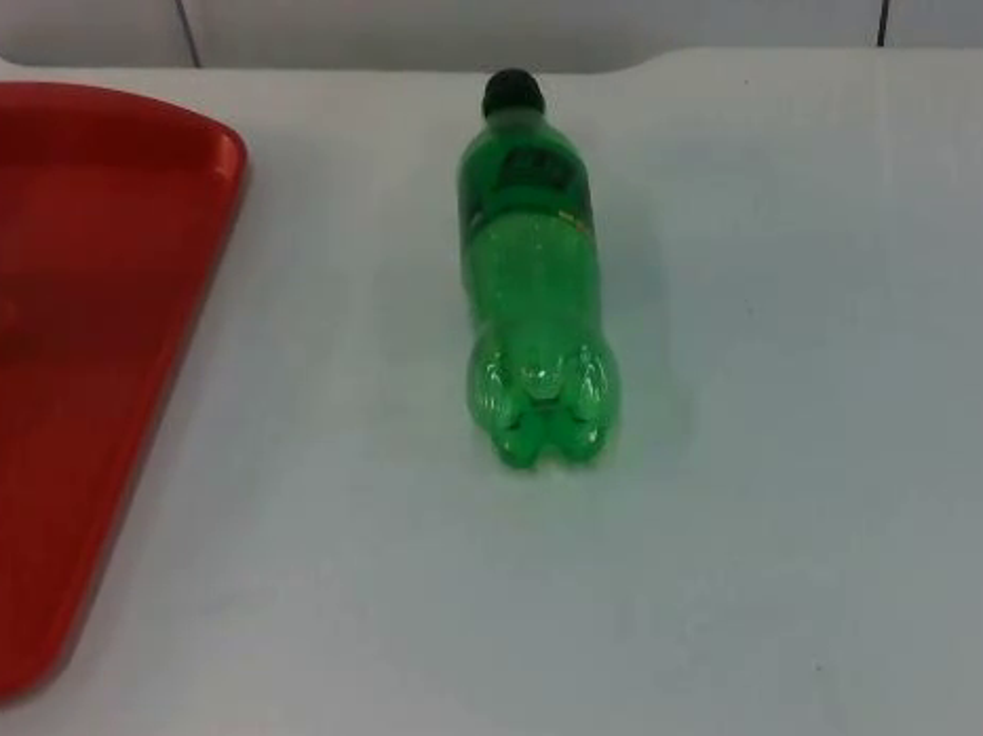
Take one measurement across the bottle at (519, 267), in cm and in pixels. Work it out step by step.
True size: about 5.8 cm
Endpoints: (462, 270), (597, 263)
Size in the image = sqrt((597 - 462)^2 + (270 - 263)^2) = 135 px
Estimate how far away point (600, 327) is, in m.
0.529
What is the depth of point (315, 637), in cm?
47.5
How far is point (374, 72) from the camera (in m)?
0.724
